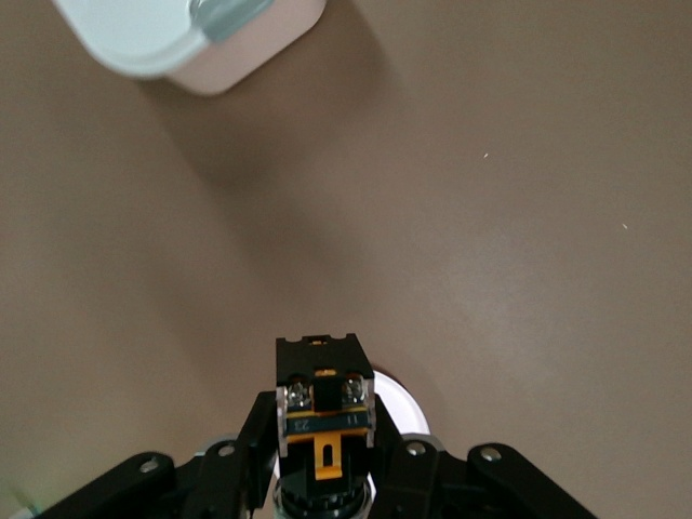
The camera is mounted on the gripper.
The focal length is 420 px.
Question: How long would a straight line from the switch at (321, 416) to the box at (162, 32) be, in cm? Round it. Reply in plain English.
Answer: About 33 centimetres apart.

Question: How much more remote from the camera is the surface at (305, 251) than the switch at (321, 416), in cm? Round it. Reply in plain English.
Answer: It's 36 centimetres farther away.

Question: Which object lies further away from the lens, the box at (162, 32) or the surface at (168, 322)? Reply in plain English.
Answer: The surface at (168, 322) is the farther one.

